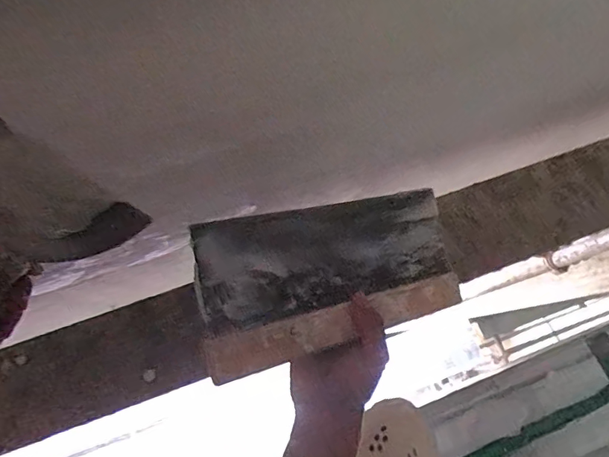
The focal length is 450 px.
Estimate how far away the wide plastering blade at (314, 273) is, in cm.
38.1
